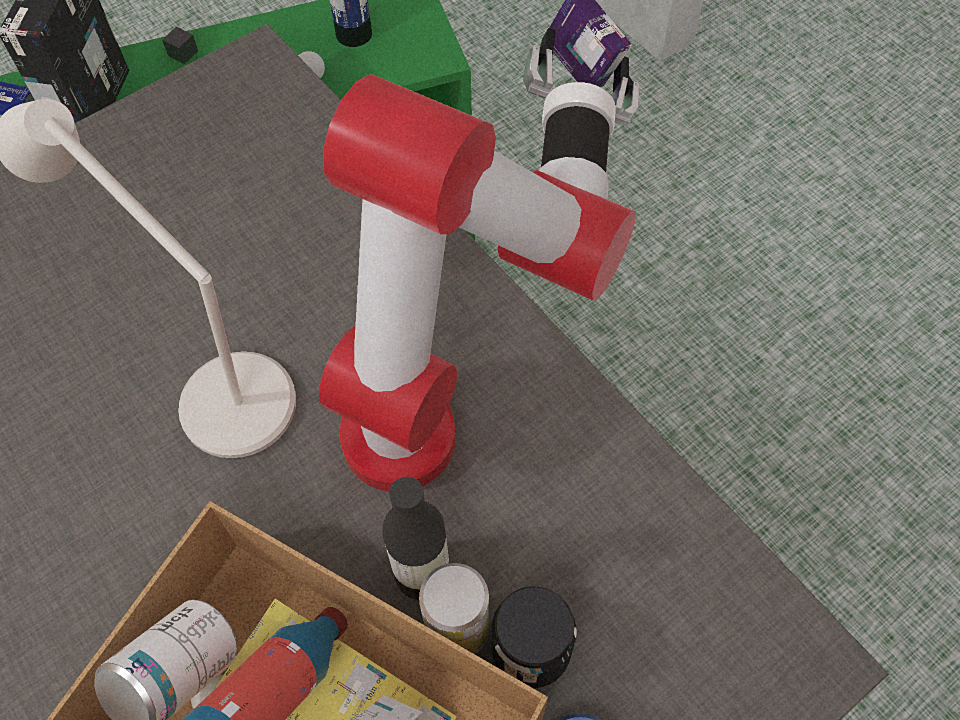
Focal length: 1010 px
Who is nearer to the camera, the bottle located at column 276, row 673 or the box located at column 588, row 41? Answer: bottle
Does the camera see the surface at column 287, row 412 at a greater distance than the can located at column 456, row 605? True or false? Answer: True
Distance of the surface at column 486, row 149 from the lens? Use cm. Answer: 83.6
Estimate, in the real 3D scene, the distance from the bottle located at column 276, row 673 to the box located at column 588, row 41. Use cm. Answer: 74.2
